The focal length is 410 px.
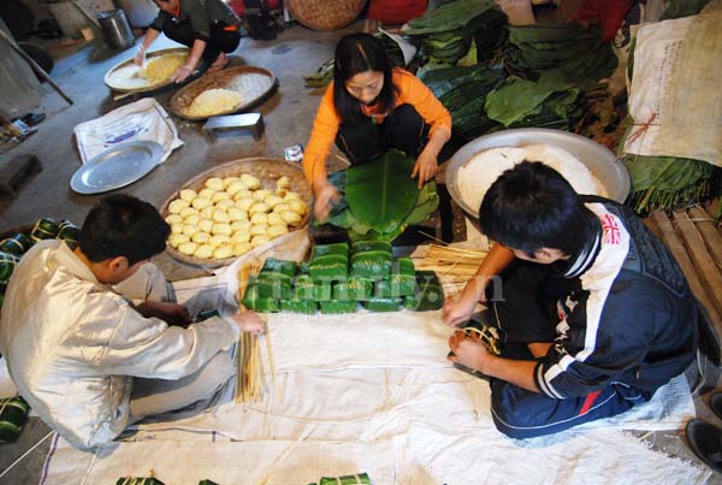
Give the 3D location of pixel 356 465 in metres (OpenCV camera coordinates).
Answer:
(-0.02, 0.88, 1.62)

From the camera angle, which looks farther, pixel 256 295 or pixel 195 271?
pixel 195 271

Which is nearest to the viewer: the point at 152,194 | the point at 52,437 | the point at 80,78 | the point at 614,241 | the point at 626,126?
the point at 614,241

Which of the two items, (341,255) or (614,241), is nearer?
(614,241)

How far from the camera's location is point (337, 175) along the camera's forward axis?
2.48 m

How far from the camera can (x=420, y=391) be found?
5.97ft

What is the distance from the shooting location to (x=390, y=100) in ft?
7.42

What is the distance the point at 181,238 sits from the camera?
254 cm

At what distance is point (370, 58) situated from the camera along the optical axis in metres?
1.84

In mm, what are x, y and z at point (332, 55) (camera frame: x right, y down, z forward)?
(-330, -2175, 4777)

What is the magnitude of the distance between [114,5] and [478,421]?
7686mm

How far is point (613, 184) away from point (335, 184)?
1.51 metres

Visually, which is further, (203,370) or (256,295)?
(256,295)

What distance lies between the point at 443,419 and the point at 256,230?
1.51m

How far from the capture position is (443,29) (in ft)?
11.0

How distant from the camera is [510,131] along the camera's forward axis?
8.21 feet

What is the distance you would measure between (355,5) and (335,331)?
15.1ft

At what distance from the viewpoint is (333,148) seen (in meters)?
3.41

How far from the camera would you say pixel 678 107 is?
199cm

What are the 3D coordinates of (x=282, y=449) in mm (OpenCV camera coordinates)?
(-325, 853, 1688)

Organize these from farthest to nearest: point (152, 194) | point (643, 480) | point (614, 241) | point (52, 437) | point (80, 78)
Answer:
1. point (80, 78)
2. point (152, 194)
3. point (52, 437)
4. point (643, 480)
5. point (614, 241)

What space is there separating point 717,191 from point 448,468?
2010 mm

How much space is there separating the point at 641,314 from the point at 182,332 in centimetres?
152
